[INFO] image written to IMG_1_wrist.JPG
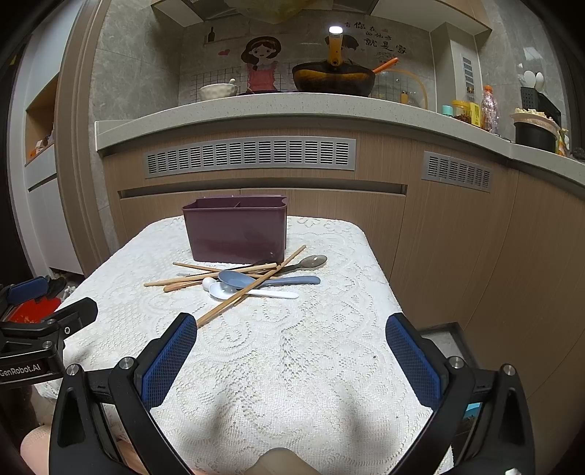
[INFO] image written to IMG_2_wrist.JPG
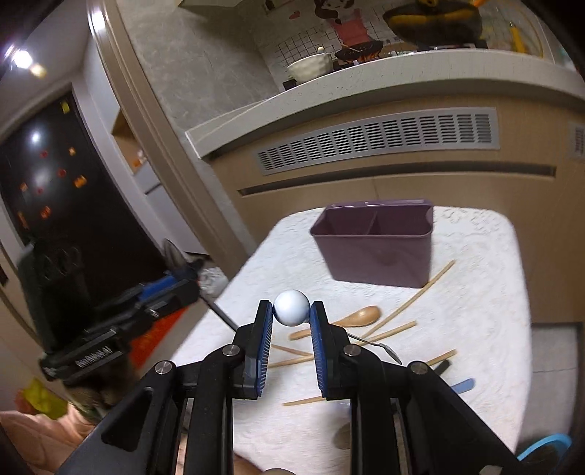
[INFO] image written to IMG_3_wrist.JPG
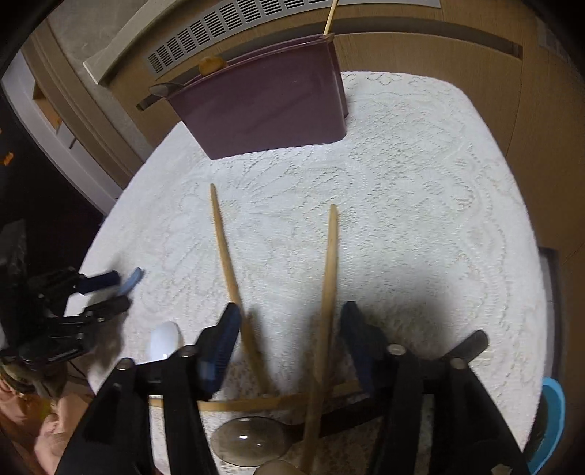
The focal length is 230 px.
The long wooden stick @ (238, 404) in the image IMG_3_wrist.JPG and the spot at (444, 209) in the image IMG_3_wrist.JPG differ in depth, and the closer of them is the long wooden stick @ (238, 404) in the image IMG_3_wrist.JPG.
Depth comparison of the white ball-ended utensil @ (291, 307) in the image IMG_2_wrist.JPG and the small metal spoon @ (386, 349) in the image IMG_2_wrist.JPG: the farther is the small metal spoon.
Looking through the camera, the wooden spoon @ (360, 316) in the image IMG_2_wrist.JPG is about 304 mm away.
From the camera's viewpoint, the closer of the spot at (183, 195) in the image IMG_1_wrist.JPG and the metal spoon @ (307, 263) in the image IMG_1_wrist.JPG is the metal spoon @ (307, 263) in the image IMG_1_wrist.JPG.
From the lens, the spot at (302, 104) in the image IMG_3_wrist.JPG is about 172 mm away.
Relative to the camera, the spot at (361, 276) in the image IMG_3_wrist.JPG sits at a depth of 128 mm.
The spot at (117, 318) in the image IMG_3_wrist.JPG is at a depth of 179 mm.
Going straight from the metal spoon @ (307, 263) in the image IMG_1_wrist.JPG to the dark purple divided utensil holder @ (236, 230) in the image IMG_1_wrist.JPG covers 134 mm.
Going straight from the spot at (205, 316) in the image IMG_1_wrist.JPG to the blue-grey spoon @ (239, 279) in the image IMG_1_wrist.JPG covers 80 mm.
